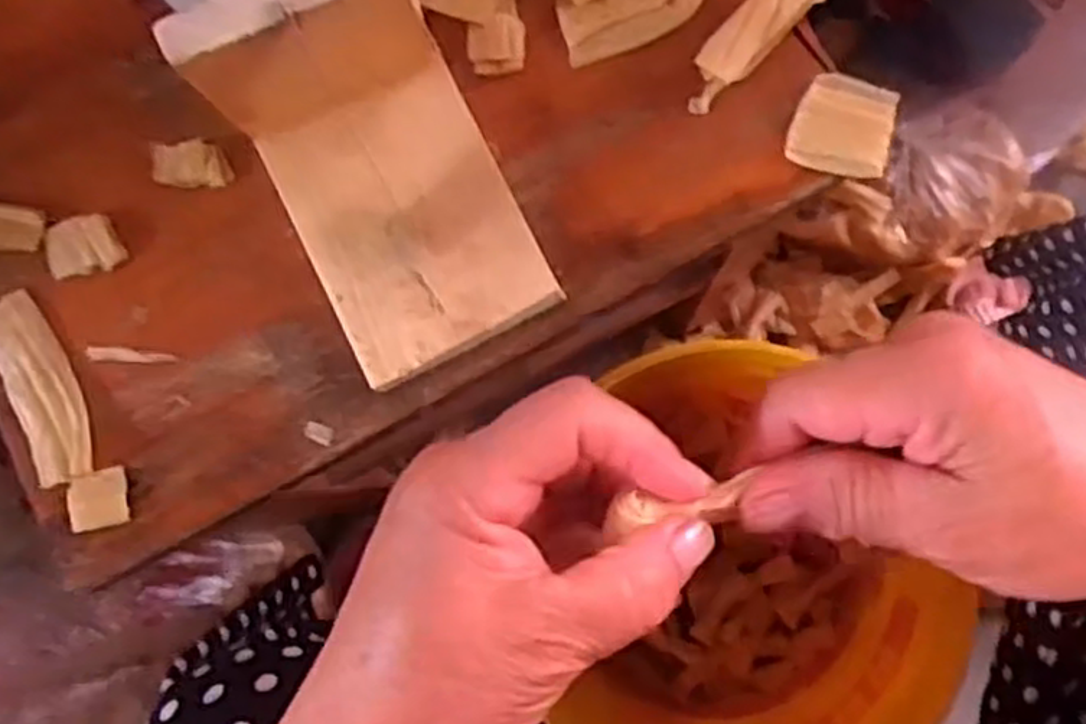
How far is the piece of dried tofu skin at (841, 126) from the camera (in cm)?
38.3
